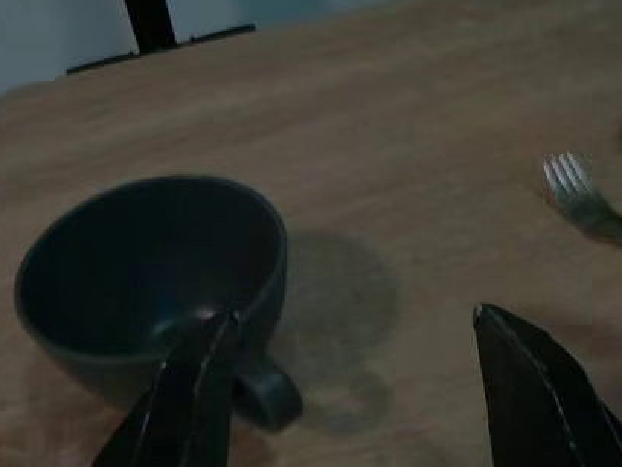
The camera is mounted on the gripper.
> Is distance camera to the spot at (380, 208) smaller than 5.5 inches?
No
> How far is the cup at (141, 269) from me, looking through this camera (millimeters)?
258
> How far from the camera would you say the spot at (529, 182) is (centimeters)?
33.6
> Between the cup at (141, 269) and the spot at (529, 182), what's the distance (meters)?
0.208
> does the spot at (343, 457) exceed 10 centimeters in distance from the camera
Yes
